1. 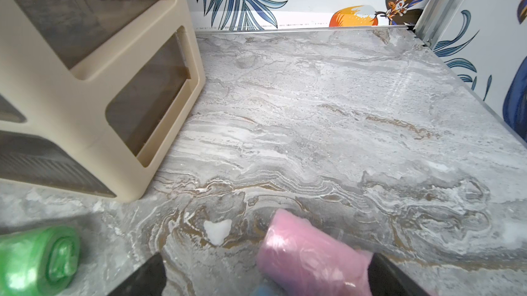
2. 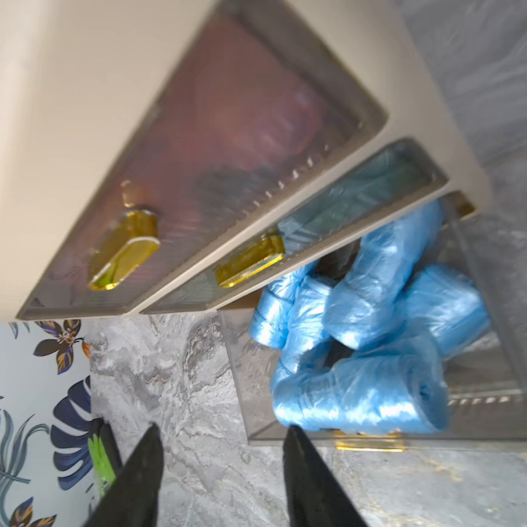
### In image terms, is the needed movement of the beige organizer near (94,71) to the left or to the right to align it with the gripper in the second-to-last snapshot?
right

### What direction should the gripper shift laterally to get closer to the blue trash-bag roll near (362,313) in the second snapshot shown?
right

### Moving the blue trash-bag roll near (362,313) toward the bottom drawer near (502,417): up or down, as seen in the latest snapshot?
down

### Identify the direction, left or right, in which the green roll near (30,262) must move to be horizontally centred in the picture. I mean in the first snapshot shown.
right

